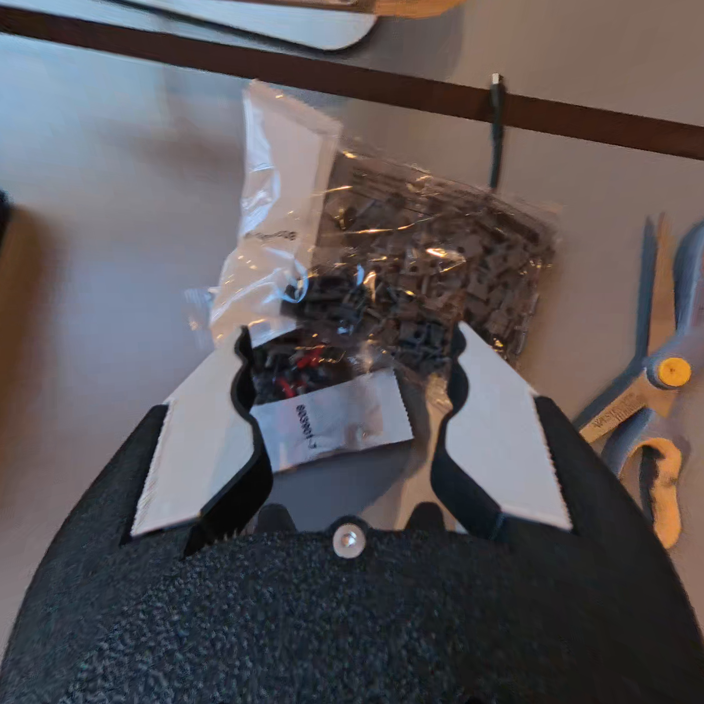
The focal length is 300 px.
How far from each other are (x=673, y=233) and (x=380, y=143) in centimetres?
19.6

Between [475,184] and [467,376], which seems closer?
[467,376]

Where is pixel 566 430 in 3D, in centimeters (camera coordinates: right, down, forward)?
(5.7, 2.1, 7.9)

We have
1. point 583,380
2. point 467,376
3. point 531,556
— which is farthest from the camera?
point 583,380

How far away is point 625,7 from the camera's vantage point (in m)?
0.189

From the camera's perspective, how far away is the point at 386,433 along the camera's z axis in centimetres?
18.8

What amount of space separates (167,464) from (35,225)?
255 millimetres

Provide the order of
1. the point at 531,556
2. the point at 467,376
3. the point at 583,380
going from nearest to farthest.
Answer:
1. the point at 531,556
2. the point at 467,376
3. the point at 583,380

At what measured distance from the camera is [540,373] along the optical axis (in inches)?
7.52

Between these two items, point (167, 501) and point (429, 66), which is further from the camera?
point (429, 66)

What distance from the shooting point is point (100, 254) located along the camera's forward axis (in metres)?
0.206

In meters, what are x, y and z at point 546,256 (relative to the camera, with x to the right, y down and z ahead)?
(0.116, -0.057, 0.176)

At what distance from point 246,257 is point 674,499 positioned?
28.5 cm

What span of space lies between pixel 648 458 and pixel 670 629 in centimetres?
19.4

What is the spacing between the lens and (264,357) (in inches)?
7.48

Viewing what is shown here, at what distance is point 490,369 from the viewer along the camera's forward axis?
0.333 ft

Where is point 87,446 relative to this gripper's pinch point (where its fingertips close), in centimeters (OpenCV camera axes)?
(-18.3, 7.9, 5.3)

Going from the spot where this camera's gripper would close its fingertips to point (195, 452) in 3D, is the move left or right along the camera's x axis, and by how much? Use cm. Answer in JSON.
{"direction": "left", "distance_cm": 3.7}

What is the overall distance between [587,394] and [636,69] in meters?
0.210

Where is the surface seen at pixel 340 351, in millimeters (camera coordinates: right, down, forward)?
(-7, 0, 189)

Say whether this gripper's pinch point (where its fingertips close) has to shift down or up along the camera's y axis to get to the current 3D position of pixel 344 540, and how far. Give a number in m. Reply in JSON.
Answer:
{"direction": "down", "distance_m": 0.051}

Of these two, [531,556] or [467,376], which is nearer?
[531,556]

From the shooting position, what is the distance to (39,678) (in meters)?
0.040

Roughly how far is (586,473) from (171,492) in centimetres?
9.2

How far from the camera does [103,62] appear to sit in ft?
0.676

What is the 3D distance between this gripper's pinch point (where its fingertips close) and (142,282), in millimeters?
157

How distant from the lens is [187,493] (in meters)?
0.063
